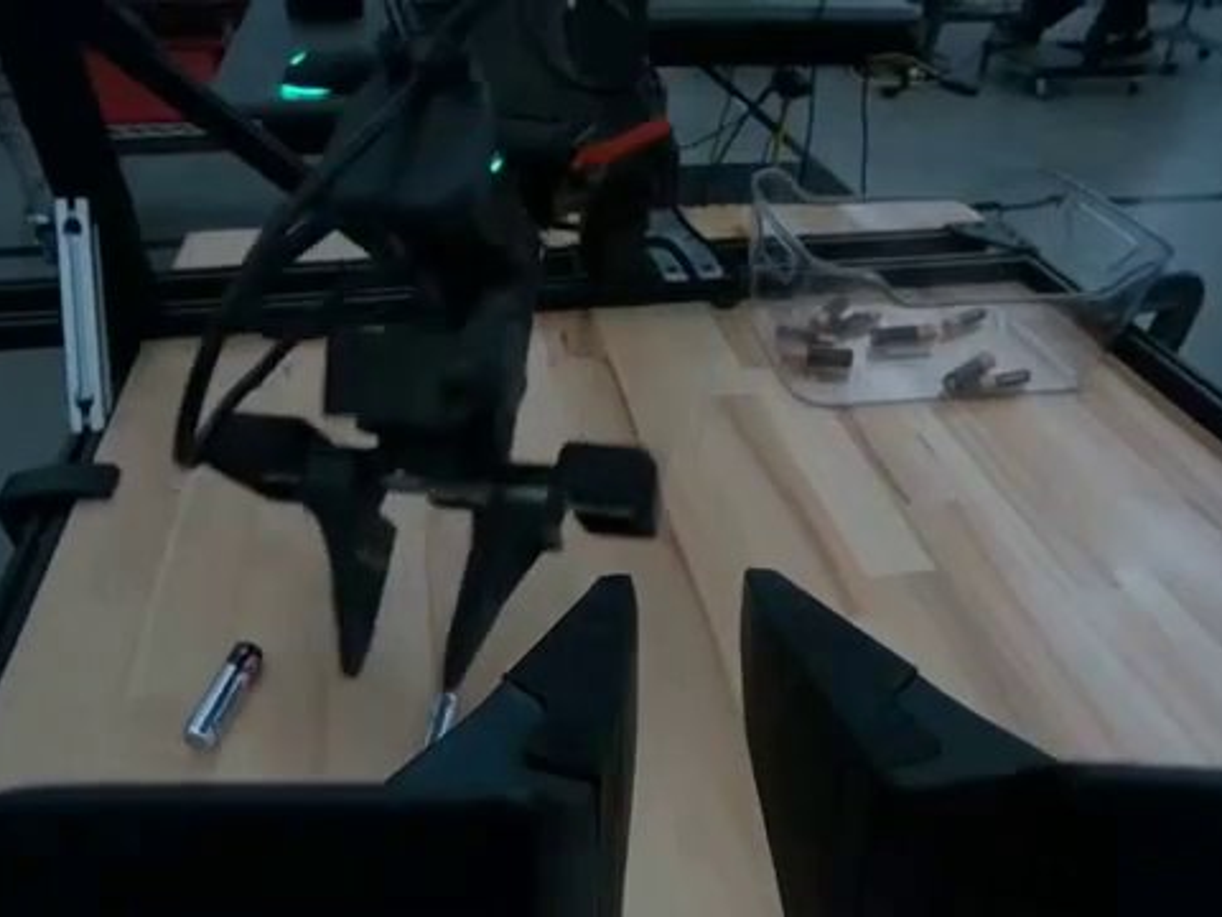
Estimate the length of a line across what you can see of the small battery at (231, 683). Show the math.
Physical size ≈ 4.9 cm
Endpoints: (195, 744), (254, 646)
Size in the image = √((254 − 195)² + (744 − 646)²) = 114 px
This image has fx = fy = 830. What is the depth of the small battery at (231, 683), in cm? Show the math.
Distance from the camera = focal length × physical size ÷ size in the image = 830 × 4.9 ÷ 114 = 35.7 cm
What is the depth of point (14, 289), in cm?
60.7
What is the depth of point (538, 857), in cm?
4.1
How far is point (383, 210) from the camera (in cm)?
28.2
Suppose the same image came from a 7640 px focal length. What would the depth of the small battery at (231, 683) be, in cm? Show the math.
Distance from the camera = focal length × physical size ÷ size in the image = 7640 × 4.9 ÷ 114 = 328.4 cm
